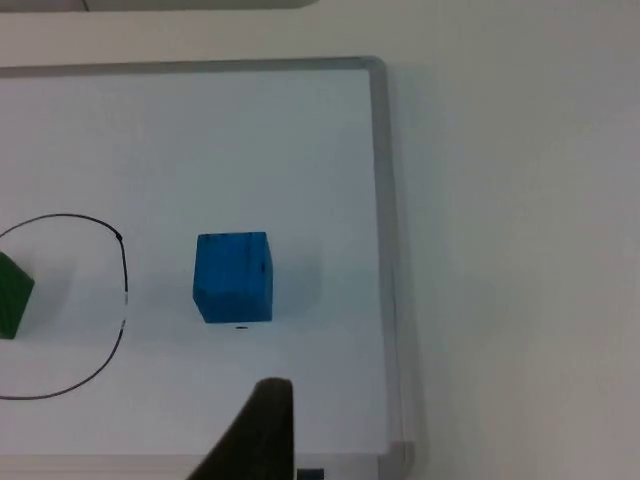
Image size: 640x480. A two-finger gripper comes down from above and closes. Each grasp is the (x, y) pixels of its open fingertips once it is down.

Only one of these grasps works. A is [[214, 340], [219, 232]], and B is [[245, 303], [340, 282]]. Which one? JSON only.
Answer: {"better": "A", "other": "finger_hits_object"}

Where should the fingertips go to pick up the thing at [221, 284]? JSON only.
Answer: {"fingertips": [[189, 284], [284, 280]]}

